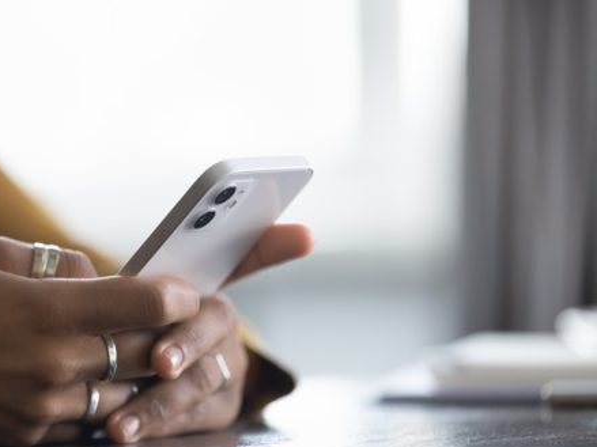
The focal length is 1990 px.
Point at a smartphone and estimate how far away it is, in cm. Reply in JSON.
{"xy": [220, 220], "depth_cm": 89.3}
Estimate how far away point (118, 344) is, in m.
0.87
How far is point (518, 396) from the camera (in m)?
1.17
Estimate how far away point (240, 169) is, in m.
0.85
